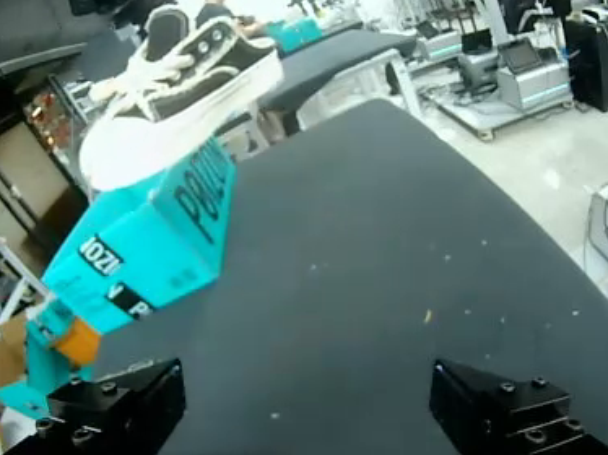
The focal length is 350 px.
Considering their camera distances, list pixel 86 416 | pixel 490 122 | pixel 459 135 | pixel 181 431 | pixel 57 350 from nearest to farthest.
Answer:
pixel 86 416, pixel 181 431, pixel 57 350, pixel 490 122, pixel 459 135

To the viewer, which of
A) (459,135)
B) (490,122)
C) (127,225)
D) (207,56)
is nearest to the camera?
(207,56)

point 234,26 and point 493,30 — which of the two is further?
point 493,30

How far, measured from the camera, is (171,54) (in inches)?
10.25

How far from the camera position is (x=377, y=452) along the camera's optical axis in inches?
8.52

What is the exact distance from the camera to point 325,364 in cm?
30.2

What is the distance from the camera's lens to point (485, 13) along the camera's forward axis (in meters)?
1.625

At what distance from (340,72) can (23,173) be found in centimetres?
309.4

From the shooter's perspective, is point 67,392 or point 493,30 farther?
point 493,30

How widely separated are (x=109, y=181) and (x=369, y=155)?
425mm

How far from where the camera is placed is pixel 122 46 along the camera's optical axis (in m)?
1.402

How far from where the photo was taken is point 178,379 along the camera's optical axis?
0.323 ft

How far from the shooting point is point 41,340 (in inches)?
49.36

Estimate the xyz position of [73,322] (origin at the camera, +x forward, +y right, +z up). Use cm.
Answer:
(131.7, -109.4, -43.3)

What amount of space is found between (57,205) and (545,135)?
4053 mm

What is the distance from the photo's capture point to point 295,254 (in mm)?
454

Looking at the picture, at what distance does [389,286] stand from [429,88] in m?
2.553

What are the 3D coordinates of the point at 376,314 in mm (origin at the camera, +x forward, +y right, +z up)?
(321, 70, -84)

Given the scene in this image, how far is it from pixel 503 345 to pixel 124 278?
49.7 centimetres

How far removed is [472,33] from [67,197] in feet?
12.956

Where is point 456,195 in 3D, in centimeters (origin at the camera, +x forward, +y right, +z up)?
(39.4, 18.7, 4.1)

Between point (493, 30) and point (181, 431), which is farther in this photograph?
point (493, 30)

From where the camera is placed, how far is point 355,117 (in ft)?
2.406
